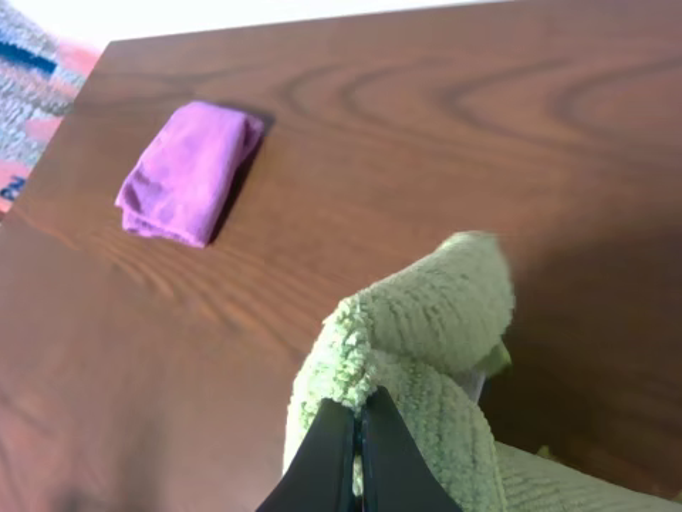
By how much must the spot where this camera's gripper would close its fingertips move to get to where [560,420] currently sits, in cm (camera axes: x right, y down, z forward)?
(12.1, 5.7, 15.9)

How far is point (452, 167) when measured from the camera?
0.352m

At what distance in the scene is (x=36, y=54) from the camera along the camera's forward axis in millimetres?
925

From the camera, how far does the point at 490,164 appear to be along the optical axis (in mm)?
335

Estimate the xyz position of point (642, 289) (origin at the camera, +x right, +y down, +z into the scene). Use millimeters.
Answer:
(171, 19, 255)

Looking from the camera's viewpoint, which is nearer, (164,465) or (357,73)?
(164,465)

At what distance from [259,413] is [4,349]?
0.449m

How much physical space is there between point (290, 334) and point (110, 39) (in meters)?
0.754

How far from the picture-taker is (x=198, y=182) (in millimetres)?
463

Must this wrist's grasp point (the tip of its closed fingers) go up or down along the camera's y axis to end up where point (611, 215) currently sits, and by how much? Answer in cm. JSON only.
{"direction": "up", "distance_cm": 5.9}

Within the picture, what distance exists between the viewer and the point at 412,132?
0.385 meters

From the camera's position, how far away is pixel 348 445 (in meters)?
0.071

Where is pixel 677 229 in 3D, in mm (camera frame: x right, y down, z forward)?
(192, -15, 257)

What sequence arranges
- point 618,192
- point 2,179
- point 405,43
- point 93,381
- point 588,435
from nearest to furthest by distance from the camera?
point 588,435, point 618,192, point 405,43, point 93,381, point 2,179

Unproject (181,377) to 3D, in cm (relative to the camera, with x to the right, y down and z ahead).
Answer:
(-14.5, 11.0, 42.1)

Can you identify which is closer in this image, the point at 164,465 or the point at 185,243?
the point at 164,465

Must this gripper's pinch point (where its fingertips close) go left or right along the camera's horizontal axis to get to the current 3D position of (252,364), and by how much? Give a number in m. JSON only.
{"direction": "left", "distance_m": 0.075}

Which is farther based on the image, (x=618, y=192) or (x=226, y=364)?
(x=226, y=364)

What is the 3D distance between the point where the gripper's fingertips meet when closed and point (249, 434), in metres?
0.294

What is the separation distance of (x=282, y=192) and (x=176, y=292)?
0.148 m

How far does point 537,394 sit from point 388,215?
17.0 centimetres

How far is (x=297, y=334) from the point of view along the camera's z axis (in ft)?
1.218

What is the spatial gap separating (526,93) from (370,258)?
0.561 ft

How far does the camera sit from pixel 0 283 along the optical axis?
2.255ft

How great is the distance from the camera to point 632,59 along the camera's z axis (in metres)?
0.307

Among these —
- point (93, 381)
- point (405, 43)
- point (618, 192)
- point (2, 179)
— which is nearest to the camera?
point (618, 192)

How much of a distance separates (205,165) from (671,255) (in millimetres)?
395
